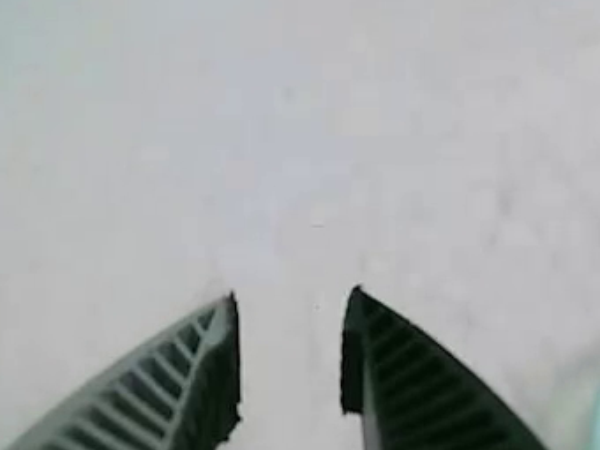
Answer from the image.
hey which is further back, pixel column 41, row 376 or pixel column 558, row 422 Pixel column 41, row 376
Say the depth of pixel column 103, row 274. Roughly 0.245m
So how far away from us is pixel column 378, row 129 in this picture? Roughly 0.253m
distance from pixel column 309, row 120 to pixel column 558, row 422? Roughly 0.121m
